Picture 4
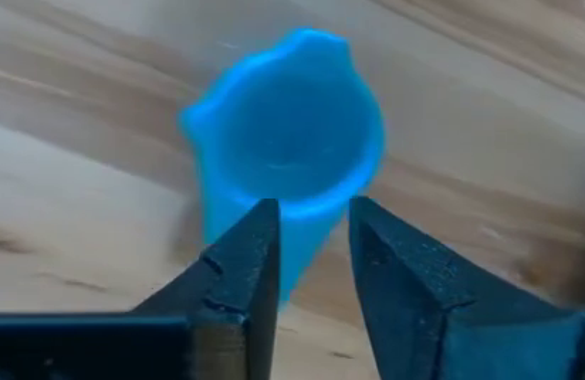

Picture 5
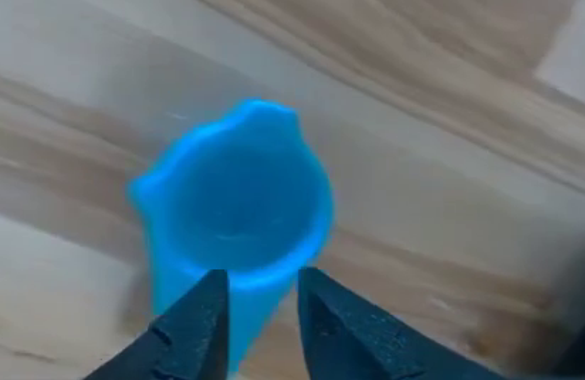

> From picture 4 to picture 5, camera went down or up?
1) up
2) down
1
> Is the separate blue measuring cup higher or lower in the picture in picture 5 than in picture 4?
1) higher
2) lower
2
